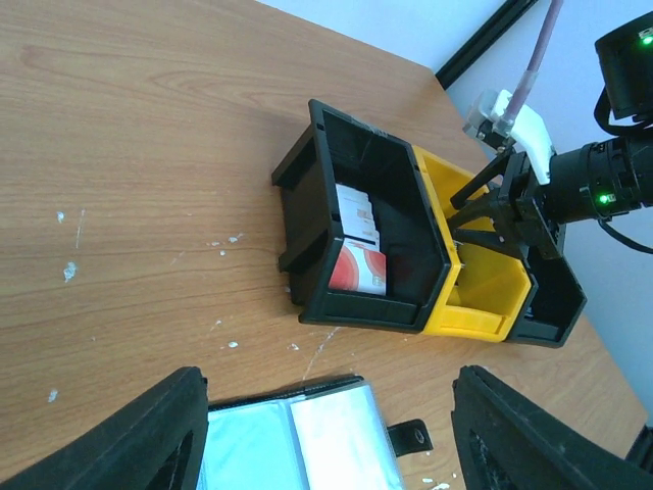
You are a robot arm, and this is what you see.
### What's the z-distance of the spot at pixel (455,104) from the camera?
About 32.7 in

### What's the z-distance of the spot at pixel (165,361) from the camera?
About 9.5 in

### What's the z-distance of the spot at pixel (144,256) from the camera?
About 10.5 in

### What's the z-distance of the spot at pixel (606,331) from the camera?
About 25.5 in

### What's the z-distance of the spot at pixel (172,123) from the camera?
About 13.4 in

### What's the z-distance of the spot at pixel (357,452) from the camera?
About 10.2 in

